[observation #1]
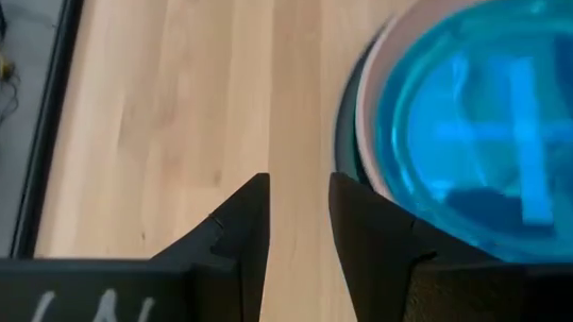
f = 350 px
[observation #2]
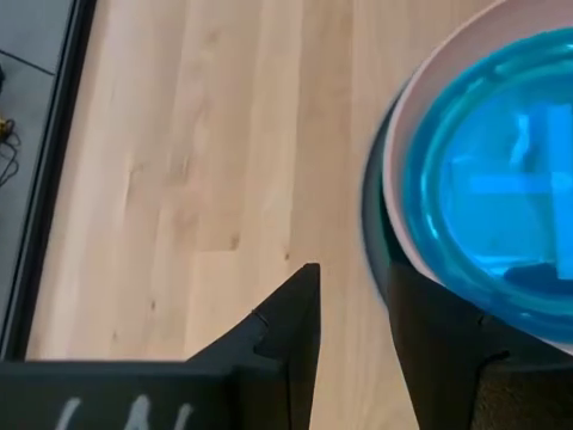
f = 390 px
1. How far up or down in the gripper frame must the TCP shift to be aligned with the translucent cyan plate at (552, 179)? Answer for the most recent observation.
A correction of 5 millimetres up.
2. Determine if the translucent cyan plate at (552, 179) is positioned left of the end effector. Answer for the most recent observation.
No.
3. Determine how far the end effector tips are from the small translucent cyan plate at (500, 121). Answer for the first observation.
161 millimetres away.
